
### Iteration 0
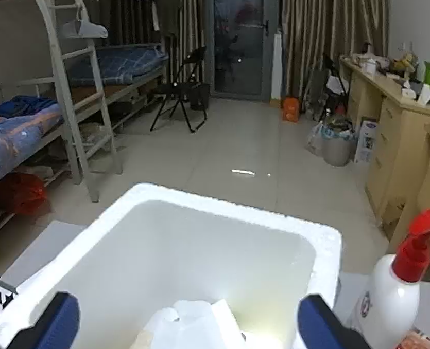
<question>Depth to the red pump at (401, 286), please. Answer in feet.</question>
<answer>0.6 ft</answer>

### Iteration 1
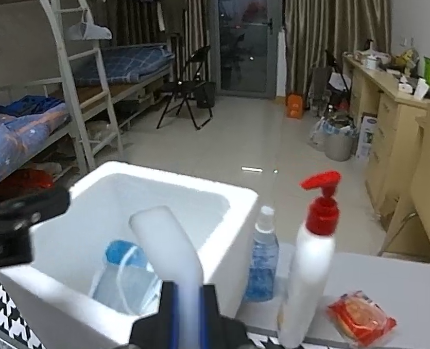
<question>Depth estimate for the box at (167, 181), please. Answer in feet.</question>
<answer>1.0 ft</answer>
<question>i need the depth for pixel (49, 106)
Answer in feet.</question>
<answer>5.6 ft</answer>

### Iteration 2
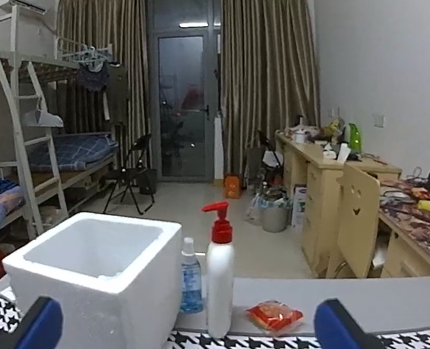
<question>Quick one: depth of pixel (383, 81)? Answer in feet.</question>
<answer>6.6 ft</answer>
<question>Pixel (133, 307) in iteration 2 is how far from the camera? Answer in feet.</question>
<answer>0.9 ft</answer>
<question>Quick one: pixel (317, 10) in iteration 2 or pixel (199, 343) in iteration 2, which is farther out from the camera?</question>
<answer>pixel (317, 10) in iteration 2</answer>
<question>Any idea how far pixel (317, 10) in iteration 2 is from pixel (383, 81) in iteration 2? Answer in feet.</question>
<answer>6.4 ft</answer>
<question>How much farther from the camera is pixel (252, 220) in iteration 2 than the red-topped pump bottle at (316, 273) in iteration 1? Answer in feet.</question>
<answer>8.7 ft</answer>
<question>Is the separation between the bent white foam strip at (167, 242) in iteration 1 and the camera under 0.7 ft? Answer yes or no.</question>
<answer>yes</answer>
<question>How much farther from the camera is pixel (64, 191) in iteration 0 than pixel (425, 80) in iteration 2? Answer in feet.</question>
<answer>1.7 ft</answer>
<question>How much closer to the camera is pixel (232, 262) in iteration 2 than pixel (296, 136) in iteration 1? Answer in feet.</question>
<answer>7.9 ft</answer>
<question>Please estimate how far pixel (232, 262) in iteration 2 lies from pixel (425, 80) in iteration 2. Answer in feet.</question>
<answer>5.7 ft</answer>
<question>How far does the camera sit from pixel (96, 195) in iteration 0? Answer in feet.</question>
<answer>6.1 ft</answer>
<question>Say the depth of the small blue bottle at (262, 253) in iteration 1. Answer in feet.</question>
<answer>1.1 ft</answer>
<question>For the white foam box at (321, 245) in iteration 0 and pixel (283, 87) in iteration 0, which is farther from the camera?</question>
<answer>pixel (283, 87) in iteration 0</answer>
